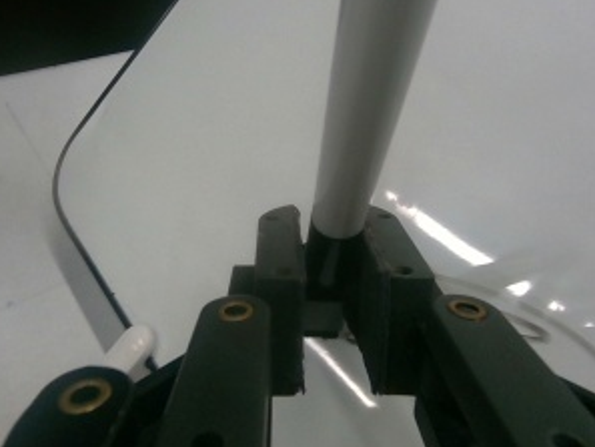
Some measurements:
Prompt: How far do you reckon point <359, 153> is from point <199, 211> in cm?
Response: 9.0

Prompt: Measure how far the white marker at <367, 99> and point <229, 251> are from each other. Report lengths in cm.
Response: 8.5

Prompt: Estimate, in the real 3D scene, the distance from point <271, 55> to point <257, 369>. Report lengths in cm.
Response: 13.0

Prompt: Say the depth of the white marker at <367, 99>. Report lengths in cm.
Response: 6.6

Prompt: Tell me the distance from the viewpoint to point <257, 369>. Report lengths in cm.
Response: 5.9

